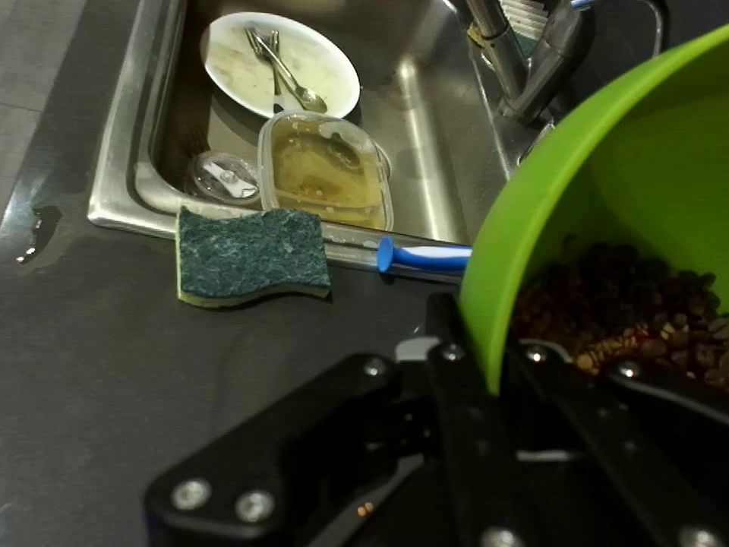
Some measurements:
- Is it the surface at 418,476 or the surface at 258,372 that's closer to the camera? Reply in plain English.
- Comparing the surface at 418,476 and the surface at 258,372, the smaller distance from the camera belongs to the surface at 418,476.
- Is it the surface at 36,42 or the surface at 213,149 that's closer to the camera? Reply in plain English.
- Comparing the surface at 36,42 and the surface at 213,149, the smaller distance from the camera belongs to the surface at 213,149.
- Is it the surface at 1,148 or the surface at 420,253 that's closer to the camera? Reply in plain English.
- Comparing the surface at 1,148 and the surface at 420,253, the smaller distance from the camera belongs to the surface at 420,253.
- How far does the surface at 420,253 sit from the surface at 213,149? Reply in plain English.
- The direct distance between the surface at 213,149 and the surface at 420,253 works out to 32.4 centimetres.
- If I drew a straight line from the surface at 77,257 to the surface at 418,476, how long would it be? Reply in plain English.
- A straight line from the surface at 77,257 to the surface at 418,476 would be 35.0 centimetres long.
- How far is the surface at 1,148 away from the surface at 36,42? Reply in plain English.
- Between the surface at 1,148 and the surface at 36,42, the distance is 45.1 centimetres.
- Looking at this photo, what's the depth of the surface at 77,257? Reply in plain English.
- The depth of the surface at 77,257 is 37.5 centimetres.
